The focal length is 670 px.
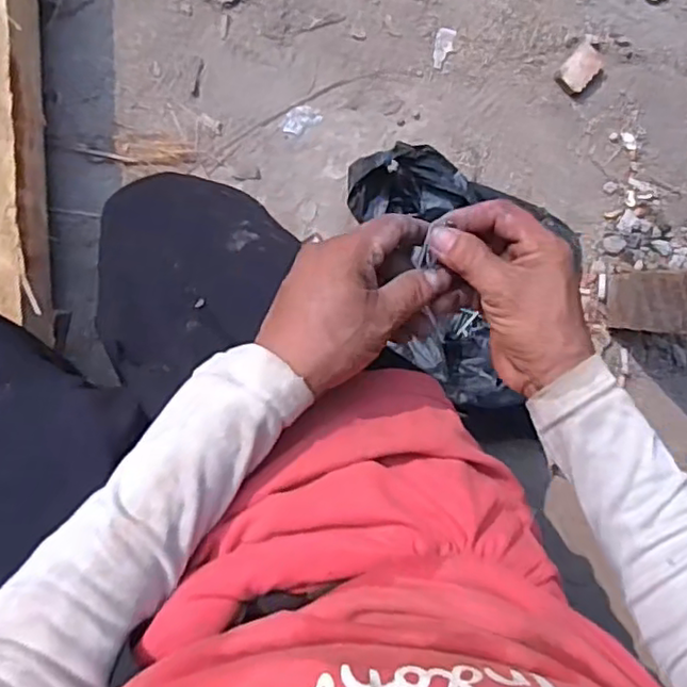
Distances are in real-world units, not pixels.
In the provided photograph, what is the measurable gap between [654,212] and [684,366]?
17.5cm

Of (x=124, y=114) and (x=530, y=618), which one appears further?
(x=124, y=114)

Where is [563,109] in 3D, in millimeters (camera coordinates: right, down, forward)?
(242, -256, 682)

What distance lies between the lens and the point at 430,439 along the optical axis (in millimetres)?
447

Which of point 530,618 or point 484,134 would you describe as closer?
point 530,618

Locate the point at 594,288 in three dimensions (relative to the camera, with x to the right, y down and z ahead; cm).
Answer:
(27.3, -6.0, 70.1)

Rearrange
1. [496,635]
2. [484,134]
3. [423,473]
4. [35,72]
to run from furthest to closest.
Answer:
1. [484,134]
2. [35,72]
3. [423,473]
4. [496,635]

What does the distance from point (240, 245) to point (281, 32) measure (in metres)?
0.283

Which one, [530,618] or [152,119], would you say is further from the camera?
[152,119]

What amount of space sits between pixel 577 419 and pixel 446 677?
0.173 metres

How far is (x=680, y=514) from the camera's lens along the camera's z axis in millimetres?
392

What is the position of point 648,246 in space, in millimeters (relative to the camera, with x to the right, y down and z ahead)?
(339, -107, 705)

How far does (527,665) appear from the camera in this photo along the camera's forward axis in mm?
318

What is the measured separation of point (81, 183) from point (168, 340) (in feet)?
0.934

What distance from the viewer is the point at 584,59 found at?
65.9 centimetres

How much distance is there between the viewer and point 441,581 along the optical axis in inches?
13.92

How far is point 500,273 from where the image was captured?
0.410 meters

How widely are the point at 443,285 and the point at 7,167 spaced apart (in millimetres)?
398

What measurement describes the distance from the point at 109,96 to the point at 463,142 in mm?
367

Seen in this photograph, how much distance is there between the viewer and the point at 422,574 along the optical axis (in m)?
0.356

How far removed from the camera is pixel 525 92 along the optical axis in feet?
2.231

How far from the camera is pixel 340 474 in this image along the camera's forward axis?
41.4 cm

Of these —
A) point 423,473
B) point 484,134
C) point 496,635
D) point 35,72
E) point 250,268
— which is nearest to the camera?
point 496,635
